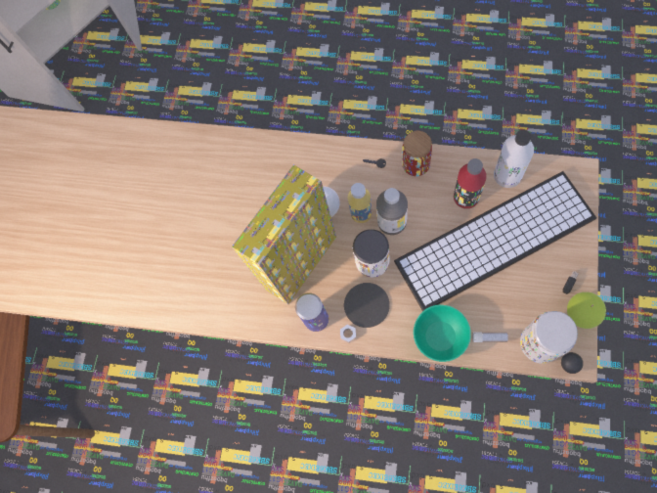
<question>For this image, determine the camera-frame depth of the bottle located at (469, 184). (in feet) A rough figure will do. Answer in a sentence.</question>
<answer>The distance from the camera to the bottle located at (469, 184) is 4 ft.</answer>
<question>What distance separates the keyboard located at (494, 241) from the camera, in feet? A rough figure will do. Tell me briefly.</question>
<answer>The depth of the keyboard located at (494, 241) is 4 ft.</answer>
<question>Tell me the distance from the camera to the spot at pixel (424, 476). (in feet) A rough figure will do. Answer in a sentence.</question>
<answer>From the lens, the spot at pixel (424, 476) is about 6 ft away.</answer>
